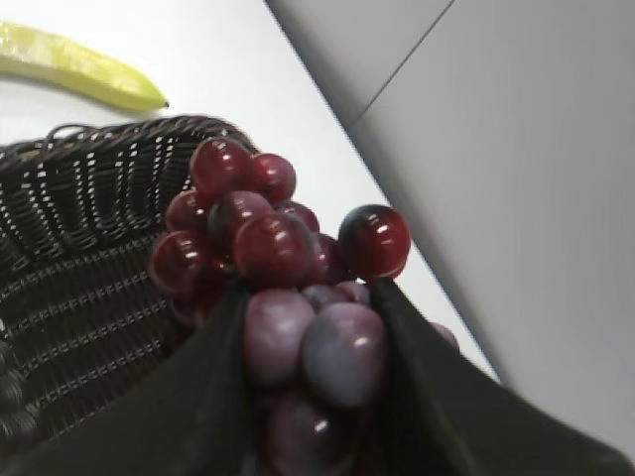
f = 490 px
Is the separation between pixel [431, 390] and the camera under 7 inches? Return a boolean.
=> True
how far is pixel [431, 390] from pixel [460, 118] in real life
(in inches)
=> Roughly 12.9 inches in a straight line.
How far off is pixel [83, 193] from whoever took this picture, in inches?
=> 11.1 inches or so.
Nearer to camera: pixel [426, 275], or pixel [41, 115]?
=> Pixel [41, 115], by the look of it.
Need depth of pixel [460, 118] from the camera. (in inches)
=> About 14.6 inches from the camera.
